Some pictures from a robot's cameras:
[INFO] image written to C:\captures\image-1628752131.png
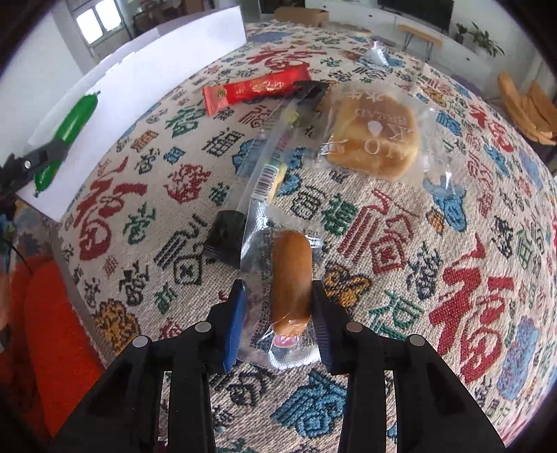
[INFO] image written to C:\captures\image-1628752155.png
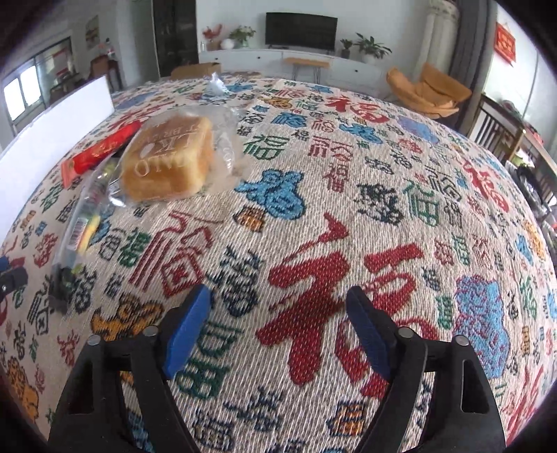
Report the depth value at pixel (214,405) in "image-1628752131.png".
4.4 inches
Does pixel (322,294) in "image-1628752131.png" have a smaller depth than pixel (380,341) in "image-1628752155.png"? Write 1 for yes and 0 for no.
0
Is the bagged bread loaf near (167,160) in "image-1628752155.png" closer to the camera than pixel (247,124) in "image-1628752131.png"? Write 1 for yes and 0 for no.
1
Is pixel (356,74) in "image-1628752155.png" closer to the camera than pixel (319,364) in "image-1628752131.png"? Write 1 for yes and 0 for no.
0
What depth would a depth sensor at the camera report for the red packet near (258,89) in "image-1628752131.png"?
8.2 inches
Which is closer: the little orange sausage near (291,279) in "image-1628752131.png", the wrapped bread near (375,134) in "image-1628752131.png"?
the little orange sausage
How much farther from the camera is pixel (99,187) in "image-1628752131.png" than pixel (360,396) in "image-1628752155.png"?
4.8 inches
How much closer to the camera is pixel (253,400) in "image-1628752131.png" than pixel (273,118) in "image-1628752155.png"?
6.0 inches
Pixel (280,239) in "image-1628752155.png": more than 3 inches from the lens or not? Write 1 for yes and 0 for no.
1
